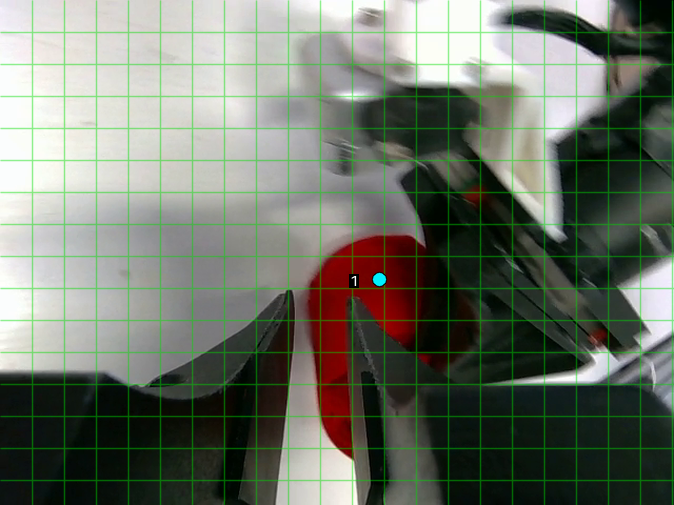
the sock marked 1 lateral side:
right
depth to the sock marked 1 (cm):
20.2
